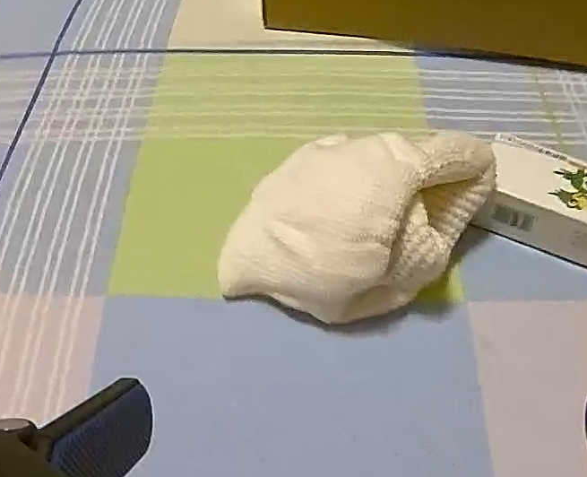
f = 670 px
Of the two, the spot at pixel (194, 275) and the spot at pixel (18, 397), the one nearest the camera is the spot at pixel (18, 397).
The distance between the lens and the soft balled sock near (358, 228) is 23 cm.
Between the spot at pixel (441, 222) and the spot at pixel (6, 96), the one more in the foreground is the spot at pixel (441, 222).
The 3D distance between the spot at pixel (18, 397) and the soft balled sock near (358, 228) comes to 14 cm.
